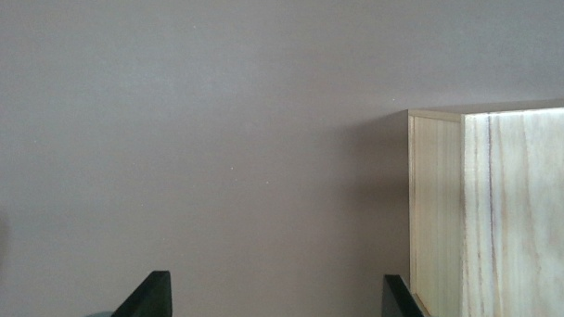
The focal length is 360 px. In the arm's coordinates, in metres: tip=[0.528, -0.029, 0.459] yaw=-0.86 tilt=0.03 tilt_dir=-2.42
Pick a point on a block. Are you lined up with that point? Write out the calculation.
Block: pixel (502, 173)
Where the gripper would land: (293, 163)
Gap right in the image: about 0.245 m
Gap up in the image: about 0.009 m (as if seen from straight overhead; perspective puts the point's pixel below the landing spot)
Image right, in the arm's axes = (cos(yaw), sin(yaw)) = (cos(-0.86), sin(-0.86)) = (0.652, -0.758)
Image up, in the arm's axes = (-sin(yaw), cos(yaw)) = (0.758, 0.652)
Move = gap right * image right + gap up * image up = 0.245 * (0.652, -0.758) + 0.009 * (0.758, 0.652) = (0.167, -0.180) m
Goal = tip + move = (0.528, -0.029) + (0.167, -0.180) = (0.695, -0.209) m
Length of the move = sqrt(0.167^2 + (-0.180)^2) = 0.246 m
Lined up (within 0.02 m)? 0.246 >= 0.02, so no
